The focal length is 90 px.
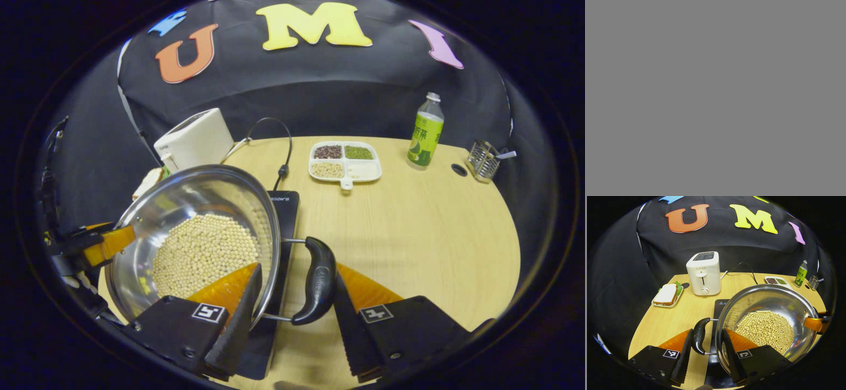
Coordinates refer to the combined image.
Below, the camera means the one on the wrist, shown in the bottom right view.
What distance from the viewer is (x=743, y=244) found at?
0.456 metres

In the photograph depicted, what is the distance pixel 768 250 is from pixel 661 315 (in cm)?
76.0

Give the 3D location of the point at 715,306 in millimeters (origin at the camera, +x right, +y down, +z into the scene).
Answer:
(-3, 45, 256)

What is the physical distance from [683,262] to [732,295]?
0.425 metres

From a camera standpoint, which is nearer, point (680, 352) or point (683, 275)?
point (680, 352)

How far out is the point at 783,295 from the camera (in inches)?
7.18

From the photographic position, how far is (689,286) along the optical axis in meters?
0.419

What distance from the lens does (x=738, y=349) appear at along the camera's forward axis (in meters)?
0.073

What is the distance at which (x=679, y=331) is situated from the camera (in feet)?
0.748

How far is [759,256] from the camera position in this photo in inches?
19.82

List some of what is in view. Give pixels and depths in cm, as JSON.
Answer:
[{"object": "flat black induction cooktop", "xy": [719, 309], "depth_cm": 24.6}, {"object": "round stainless-steel pot", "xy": [768, 325], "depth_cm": 17.3}]

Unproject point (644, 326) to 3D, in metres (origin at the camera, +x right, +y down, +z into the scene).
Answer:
(-0.282, 0.147, 0.224)

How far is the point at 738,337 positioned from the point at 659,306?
343mm

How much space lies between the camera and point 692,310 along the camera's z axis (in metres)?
0.299

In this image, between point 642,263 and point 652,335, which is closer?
point 652,335

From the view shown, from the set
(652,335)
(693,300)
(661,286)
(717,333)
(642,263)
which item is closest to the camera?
(717,333)

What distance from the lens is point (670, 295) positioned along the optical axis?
0.311 metres

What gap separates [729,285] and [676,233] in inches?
19.99
